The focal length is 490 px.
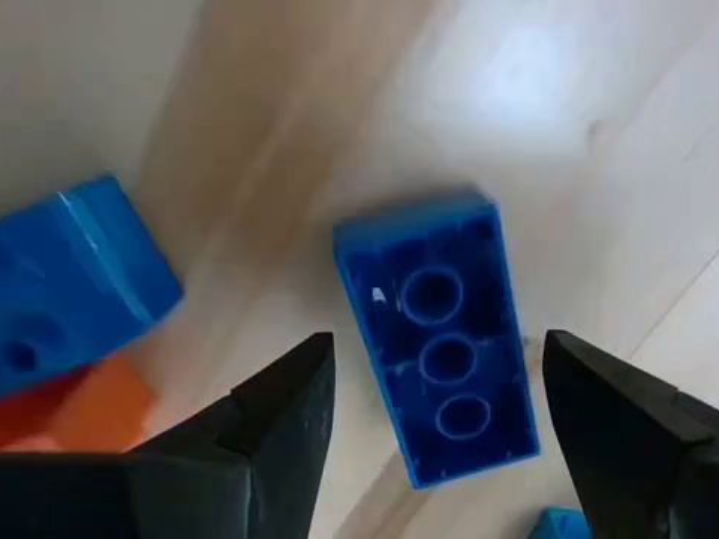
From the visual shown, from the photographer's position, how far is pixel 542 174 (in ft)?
0.365

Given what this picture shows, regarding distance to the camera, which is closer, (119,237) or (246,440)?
(246,440)

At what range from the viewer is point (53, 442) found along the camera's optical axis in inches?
3.87

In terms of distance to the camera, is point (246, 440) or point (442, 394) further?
point (442, 394)

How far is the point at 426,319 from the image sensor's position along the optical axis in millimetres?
99

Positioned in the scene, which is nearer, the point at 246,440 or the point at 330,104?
the point at 246,440

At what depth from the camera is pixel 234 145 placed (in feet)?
0.351

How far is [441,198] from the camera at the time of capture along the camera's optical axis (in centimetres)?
11.2

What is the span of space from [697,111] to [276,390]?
11.0 cm

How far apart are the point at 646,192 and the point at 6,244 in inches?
5.38

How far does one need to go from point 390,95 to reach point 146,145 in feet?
0.174

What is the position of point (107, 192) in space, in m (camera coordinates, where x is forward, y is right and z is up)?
(0.103, -0.052, 0.016)

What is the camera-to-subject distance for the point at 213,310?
12.1 cm

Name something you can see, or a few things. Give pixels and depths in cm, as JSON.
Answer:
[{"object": "orange block", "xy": [66, 416], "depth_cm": 10.2}, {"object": "dark blue block", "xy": [442, 360], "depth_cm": 10.5}]

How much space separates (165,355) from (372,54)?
0.087 m

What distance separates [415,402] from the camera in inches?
4.24

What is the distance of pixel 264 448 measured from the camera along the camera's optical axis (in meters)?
0.066

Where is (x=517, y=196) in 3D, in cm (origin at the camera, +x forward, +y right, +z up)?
(11.3, 3.7, 1.7)
